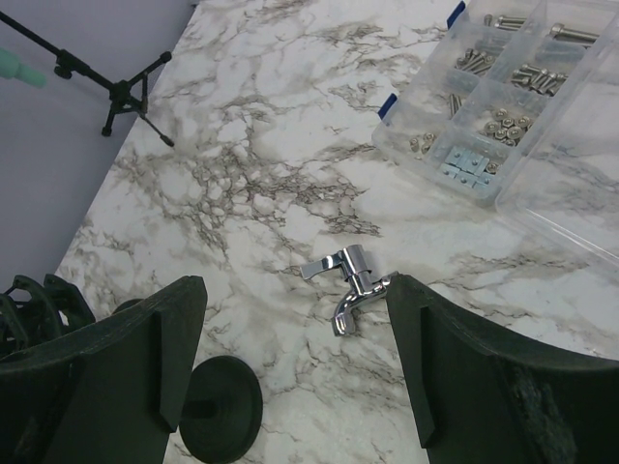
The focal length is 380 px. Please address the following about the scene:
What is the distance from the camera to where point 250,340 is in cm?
42.9

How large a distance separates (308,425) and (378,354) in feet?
0.326

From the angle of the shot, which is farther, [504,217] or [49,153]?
[49,153]

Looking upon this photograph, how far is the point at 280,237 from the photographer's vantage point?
0.454 m

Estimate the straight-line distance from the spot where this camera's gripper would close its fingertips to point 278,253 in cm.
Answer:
30.2

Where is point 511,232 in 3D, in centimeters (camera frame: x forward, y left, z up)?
(33.4, -17.6, 0.1)

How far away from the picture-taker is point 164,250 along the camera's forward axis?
1.798 ft

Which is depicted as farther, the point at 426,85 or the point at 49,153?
the point at 49,153

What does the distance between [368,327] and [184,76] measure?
1.827 feet

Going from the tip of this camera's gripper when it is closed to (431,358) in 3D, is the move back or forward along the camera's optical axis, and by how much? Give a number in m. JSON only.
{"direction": "back", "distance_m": 0.051}

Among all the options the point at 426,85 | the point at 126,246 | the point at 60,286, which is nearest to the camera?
the point at 60,286

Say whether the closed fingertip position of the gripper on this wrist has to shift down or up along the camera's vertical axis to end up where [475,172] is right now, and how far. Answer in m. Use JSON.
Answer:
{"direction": "up", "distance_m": 0.077}

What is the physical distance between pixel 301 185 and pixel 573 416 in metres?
0.426

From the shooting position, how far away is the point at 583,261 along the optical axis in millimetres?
301

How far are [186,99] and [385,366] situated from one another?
21.36 inches

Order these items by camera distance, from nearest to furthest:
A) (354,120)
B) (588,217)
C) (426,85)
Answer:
(588,217) → (426,85) → (354,120)

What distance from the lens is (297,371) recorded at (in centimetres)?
39.0

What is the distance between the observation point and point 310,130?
0.486m

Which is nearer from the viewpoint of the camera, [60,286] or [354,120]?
[60,286]

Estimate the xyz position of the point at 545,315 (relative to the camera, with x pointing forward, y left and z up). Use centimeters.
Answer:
(30.2, -18.7, -6.5)

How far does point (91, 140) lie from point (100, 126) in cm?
3.2

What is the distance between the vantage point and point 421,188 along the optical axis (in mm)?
388

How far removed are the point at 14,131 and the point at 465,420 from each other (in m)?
0.765

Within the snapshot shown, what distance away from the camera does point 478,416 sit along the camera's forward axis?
7.1 centimetres

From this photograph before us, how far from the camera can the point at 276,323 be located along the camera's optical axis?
0.419 m

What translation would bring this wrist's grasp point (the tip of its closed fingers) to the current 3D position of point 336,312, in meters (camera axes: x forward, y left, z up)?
(0.221, -0.029, -0.057)

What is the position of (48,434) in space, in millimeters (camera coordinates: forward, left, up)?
(62, 43, -33)
